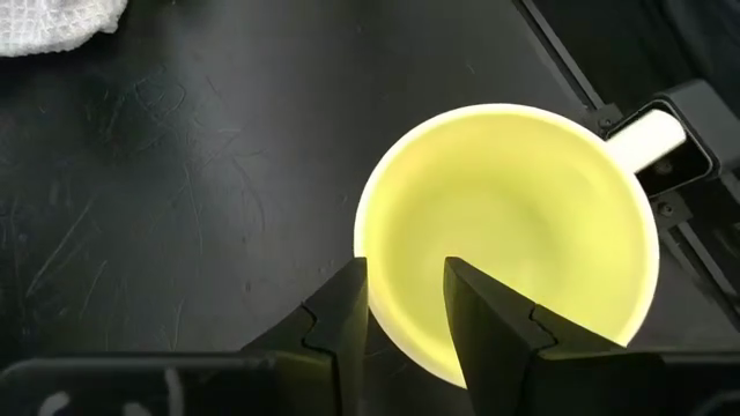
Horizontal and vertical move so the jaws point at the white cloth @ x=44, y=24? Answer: 0.211 m left / 0.085 m up
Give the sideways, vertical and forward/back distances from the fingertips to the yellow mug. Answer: 0.046 m right / 0.008 m up / 0.060 m forward
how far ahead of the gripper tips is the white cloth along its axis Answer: 0.154 m
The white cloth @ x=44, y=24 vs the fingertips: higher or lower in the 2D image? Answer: higher
